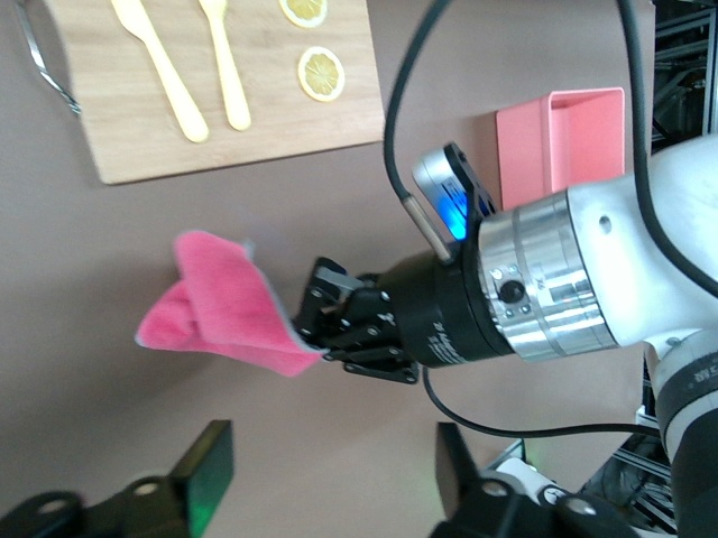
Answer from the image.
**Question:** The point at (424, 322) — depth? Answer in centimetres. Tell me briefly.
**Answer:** Along the camera's viewing axis, the point at (424, 322) is 29.6 centimeters out.

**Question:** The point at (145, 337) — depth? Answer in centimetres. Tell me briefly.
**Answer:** Along the camera's viewing axis, the point at (145, 337) is 40.4 centimeters out.

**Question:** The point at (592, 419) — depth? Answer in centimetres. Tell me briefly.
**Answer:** Along the camera's viewing axis, the point at (592, 419) is 108.4 centimeters out.

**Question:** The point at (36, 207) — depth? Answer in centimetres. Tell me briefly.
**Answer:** Along the camera's viewing axis, the point at (36, 207) is 37.0 centimeters out.

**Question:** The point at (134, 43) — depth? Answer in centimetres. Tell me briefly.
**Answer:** Along the camera's viewing axis, the point at (134, 43) is 39.6 centimeters out.

